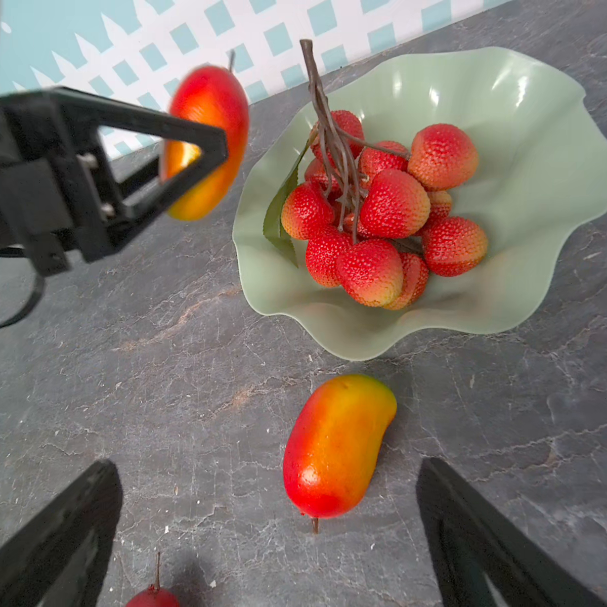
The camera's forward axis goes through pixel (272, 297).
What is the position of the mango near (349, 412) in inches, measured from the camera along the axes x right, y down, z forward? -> (1.8, 2.5, 7.5)
